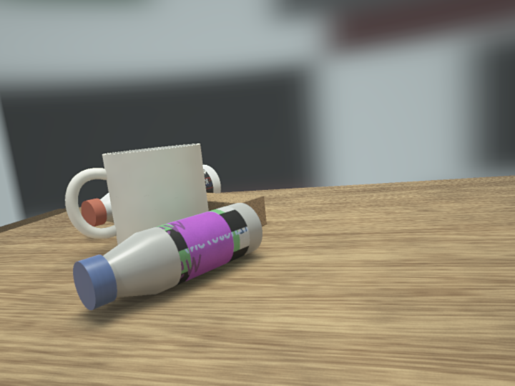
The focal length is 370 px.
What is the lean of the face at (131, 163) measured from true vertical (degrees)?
0°
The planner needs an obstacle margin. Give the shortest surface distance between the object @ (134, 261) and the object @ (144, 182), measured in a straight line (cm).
2.8 cm
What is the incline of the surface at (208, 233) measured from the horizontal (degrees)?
58°
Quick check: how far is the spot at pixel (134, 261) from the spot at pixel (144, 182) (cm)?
10.4 cm
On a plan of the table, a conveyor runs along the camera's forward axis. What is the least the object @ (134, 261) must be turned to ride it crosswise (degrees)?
47°
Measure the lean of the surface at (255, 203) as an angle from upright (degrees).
0°
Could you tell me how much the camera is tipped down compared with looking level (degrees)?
10°
